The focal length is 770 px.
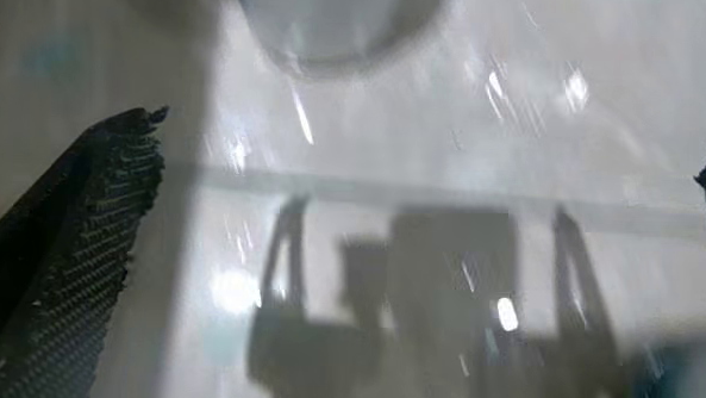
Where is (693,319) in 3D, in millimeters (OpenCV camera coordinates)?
(114, 40, 256)

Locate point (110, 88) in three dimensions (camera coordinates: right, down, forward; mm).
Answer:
(-87, -40, 272)

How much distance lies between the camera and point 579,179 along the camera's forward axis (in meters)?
0.264

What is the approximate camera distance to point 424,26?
273 mm

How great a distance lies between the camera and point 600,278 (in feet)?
0.854

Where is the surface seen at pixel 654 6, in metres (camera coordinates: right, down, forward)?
(0.108, -0.070, 0.273)

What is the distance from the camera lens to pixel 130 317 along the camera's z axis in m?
0.263

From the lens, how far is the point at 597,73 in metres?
0.269

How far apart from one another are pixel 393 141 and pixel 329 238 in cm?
4.1

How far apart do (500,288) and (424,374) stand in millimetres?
39

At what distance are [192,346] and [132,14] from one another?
120 millimetres

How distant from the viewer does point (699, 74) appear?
0.268m

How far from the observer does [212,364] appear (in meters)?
0.260

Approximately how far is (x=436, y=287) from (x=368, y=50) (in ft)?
0.283

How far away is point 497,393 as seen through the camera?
25.8cm

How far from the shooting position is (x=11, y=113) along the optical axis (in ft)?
0.891

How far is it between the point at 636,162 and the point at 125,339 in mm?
186

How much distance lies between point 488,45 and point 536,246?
0.073 metres
